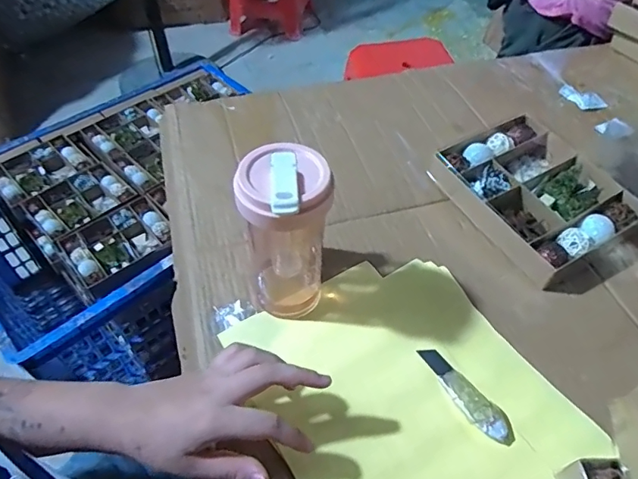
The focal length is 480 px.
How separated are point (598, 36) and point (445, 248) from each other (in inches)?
24.13

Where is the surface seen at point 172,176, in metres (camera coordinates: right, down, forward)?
(-0.200, -0.085, 0.653)

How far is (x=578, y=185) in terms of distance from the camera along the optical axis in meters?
0.578

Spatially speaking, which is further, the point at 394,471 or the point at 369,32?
the point at 369,32

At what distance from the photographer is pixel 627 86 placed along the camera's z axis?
0.780 meters

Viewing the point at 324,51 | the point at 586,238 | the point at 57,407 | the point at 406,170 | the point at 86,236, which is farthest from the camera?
the point at 324,51

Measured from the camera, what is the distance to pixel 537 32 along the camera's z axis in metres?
0.953

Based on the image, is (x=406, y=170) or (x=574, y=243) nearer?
(x=574, y=243)

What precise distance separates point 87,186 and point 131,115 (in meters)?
0.268

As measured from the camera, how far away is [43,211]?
1.045m

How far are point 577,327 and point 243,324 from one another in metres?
0.350

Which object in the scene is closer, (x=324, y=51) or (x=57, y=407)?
(x=57, y=407)

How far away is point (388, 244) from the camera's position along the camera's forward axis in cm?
56.9

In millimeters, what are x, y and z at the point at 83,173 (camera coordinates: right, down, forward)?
(-554, -156, 1126)

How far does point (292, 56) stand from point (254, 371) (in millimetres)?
2211

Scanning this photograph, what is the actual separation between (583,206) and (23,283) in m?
1.442

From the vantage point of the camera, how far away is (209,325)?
49.8 centimetres

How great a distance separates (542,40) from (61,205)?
1073 mm

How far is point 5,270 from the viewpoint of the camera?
4.413 feet

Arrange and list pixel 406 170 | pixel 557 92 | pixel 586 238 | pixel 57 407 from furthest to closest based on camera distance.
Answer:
pixel 557 92 > pixel 406 170 > pixel 586 238 > pixel 57 407

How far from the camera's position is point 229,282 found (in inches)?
21.21

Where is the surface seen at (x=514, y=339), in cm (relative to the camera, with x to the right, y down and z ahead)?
(20.1, 10.4, 49.4)

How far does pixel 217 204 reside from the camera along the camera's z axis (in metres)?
0.615
